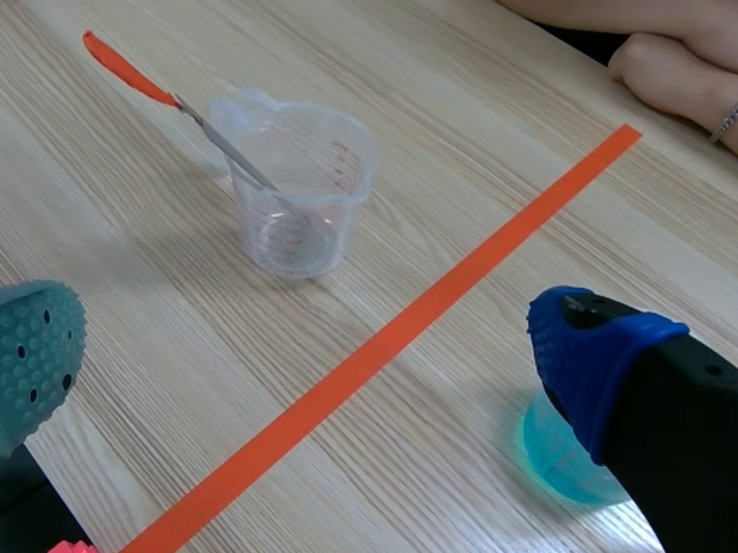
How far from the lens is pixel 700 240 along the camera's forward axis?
0.444 metres

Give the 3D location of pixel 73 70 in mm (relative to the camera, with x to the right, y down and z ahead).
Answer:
(-260, -182, 477)

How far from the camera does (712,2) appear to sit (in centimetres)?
47.7

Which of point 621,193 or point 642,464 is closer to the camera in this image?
point 642,464

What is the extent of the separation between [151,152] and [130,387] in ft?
0.654

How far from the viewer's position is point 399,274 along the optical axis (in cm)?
39.5

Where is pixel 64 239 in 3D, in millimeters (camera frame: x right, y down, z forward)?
(-215, -26, 381)

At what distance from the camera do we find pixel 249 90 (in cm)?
48.7

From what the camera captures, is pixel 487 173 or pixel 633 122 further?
pixel 633 122

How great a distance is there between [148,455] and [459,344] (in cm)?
20.5

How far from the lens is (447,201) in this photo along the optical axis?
43.9 centimetres

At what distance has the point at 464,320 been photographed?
1.244 ft

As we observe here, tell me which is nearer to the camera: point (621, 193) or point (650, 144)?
point (621, 193)

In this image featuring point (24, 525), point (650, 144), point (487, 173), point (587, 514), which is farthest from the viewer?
point (650, 144)

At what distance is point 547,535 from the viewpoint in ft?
1.003

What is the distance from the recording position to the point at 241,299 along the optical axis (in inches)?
14.58

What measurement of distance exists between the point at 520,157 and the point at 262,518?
1.156ft

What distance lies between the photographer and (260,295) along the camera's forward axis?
0.373 m

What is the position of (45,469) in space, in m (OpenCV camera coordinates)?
(-0.182, 0.109, 0.297)

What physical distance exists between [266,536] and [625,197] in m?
0.382

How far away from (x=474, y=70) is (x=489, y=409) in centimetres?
34.3

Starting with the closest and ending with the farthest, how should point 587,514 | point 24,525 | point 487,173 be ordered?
1. point 24,525
2. point 587,514
3. point 487,173

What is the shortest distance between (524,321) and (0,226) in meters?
0.377
